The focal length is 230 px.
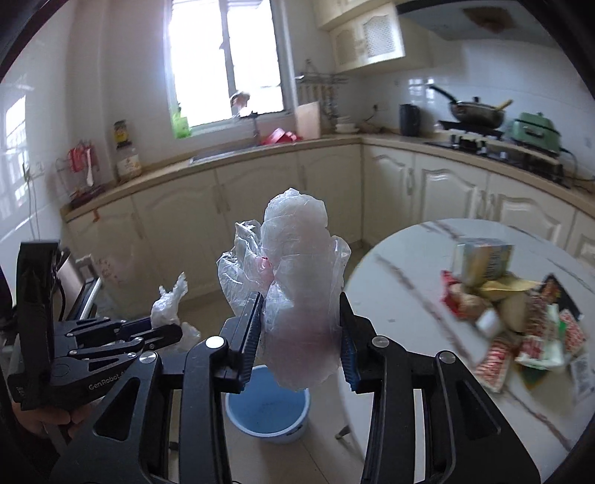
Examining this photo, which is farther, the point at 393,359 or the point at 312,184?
the point at 312,184

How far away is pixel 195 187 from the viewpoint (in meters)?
0.973

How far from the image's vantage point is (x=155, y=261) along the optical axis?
102.0cm

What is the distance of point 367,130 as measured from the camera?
5.345ft

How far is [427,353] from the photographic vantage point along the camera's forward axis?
178 mm

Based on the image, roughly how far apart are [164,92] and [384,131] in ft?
5.585

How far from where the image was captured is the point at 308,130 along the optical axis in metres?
1.341

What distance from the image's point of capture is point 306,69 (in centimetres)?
143.7

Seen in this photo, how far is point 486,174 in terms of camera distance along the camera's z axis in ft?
2.015

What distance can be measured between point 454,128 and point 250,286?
112.2 centimetres

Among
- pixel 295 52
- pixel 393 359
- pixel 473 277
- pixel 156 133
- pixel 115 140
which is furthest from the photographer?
pixel 295 52

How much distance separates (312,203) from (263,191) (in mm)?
1058

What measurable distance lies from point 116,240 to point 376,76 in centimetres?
215.8

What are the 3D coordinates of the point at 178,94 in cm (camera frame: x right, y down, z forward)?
(-83.2, -103.4, 124.3)

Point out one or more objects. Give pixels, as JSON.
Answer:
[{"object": "bin", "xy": [268, 406]}]

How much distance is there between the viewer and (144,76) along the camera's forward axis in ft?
3.253

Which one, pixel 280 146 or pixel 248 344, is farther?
pixel 280 146

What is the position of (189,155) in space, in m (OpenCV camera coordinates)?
(-0.717, -0.572, 1.364)
